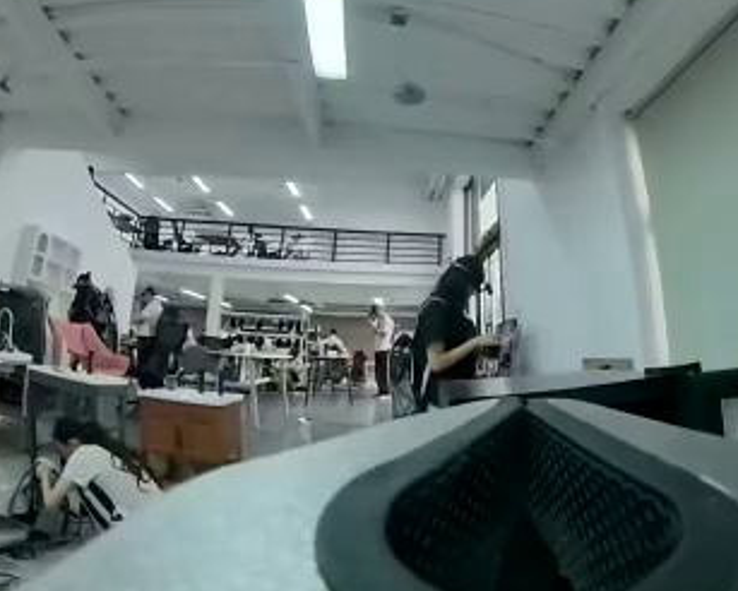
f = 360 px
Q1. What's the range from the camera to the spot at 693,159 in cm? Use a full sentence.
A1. From where the picture was taken, the spot at 693,159 is about 125 cm away.

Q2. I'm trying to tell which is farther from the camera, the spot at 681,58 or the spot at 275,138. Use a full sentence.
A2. Of the two, the spot at 681,58 and the spot at 275,138, the farther is the spot at 275,138.

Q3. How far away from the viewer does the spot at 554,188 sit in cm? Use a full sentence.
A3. The camera is separated from the spot at 554,188 by 257 cm.

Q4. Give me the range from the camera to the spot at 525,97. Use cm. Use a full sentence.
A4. The distance between the camera and the spot at 525,97 comes out to 222 cm.

